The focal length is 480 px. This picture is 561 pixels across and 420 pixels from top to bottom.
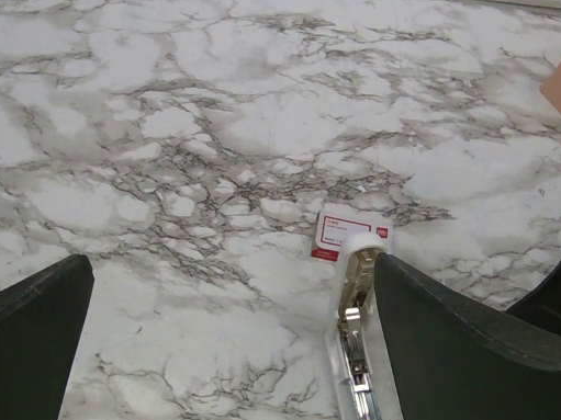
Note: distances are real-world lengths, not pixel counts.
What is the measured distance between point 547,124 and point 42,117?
0.537 meters

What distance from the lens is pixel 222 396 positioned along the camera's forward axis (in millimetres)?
359

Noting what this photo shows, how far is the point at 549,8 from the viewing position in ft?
2.107

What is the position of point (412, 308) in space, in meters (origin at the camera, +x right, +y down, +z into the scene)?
(0.032, 0.024, 0.118)

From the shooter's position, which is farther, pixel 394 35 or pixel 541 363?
pixel 394 35

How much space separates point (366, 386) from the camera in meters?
0.350

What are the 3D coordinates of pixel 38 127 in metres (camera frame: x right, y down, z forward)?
(-0.239, -0.081, 0.455)

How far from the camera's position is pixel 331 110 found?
20.04 inches

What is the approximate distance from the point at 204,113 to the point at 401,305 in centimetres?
39.8

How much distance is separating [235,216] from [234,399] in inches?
6.18

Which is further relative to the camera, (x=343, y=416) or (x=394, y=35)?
(x=394, y=35)

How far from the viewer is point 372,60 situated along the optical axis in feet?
1.818

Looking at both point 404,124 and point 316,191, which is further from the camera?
point 404,124

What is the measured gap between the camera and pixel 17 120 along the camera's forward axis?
1.498 feet

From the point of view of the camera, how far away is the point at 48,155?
0.442m

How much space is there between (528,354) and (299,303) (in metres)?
0.332

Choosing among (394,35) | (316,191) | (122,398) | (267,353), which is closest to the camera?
(122,398)

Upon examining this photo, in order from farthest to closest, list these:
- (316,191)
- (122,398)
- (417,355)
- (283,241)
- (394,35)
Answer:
(394,35) → (316,191) → (283,241) → (122,398) → (417,355)

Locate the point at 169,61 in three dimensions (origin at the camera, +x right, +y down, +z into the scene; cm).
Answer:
(-12.3, -16.4, 51.7)

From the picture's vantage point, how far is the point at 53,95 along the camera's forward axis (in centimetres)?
47.6

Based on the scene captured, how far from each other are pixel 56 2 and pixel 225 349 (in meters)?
0.452

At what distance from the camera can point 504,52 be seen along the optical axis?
58.7 centimetres

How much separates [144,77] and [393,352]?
17.65 inches
